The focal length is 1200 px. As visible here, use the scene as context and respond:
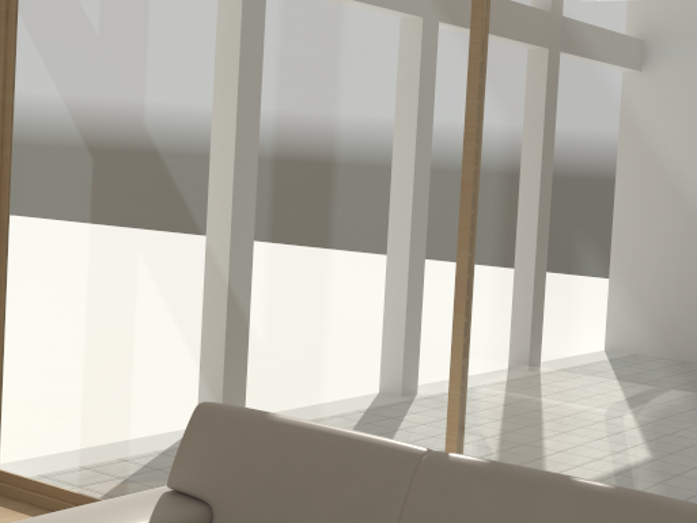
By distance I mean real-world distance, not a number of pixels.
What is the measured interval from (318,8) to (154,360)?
5.40ft

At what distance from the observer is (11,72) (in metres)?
5.69

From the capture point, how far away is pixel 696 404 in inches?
142

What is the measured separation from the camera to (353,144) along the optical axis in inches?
175

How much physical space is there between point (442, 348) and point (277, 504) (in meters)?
0.99

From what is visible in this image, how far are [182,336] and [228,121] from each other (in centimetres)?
91

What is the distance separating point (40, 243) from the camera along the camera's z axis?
18.3ft

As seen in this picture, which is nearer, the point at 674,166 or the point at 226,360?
the point at 674,166

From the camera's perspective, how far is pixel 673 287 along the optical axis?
364 cm

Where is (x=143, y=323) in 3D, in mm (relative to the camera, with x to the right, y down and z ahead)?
(-858, 262, 5173)

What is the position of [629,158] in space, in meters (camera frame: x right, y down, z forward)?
(0.88, -0.32, 3.72)

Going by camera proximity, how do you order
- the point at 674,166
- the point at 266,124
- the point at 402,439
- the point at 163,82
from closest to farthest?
the point at 674,166
the point at 402,439
the point at 266,124
the point at 163,82

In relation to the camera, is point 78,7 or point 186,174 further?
point 78,7

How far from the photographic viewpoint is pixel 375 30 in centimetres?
436

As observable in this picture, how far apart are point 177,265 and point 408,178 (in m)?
1.22

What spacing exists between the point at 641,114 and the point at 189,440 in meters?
1.72

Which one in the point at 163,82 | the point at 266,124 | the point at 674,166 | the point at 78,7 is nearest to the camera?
the point at 674,166

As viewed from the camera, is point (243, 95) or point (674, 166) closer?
point (674, 166)

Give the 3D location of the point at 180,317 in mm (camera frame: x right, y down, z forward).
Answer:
(-687, 228, 5034)

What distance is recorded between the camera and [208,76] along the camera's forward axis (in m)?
4.90

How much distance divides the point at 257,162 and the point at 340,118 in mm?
443

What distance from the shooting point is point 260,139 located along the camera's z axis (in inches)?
186

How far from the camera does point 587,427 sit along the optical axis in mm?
3835
